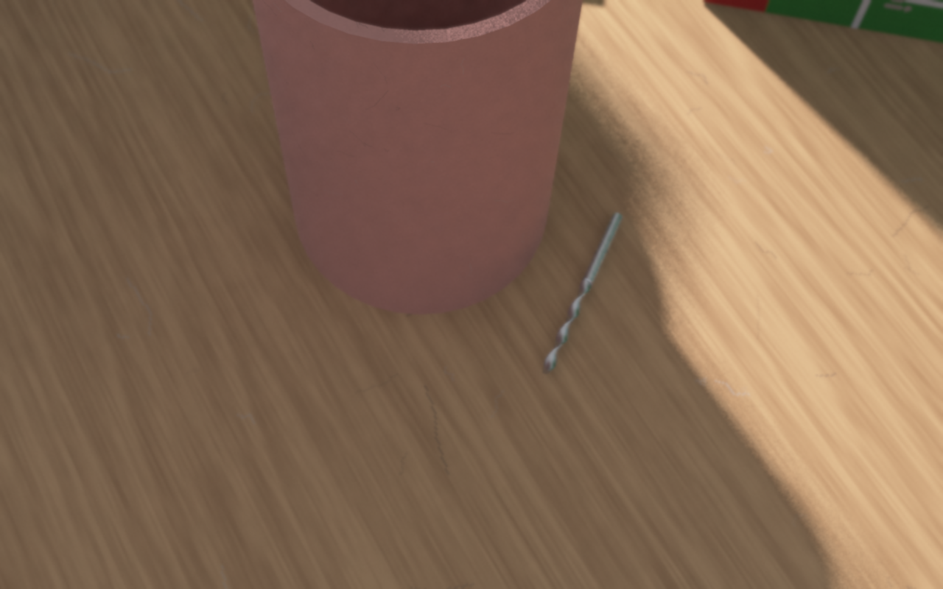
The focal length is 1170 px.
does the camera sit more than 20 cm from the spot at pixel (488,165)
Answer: yes
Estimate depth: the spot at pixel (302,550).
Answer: 26.5 cm
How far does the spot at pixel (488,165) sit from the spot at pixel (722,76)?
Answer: 11.9 cm
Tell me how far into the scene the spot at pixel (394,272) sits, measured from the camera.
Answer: 27.6 cm
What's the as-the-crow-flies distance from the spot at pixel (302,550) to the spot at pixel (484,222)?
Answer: 8.5 cm
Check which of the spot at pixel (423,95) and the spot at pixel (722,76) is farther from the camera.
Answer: the spot at pixel (722,76)
